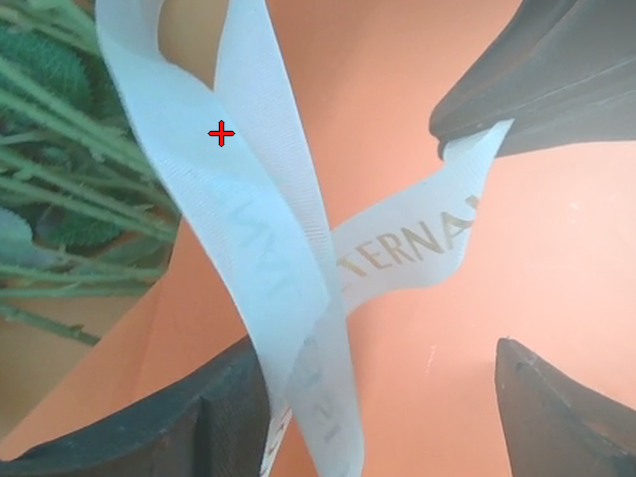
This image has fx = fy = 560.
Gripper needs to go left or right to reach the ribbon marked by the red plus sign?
left
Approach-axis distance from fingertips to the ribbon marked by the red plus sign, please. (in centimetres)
2.9
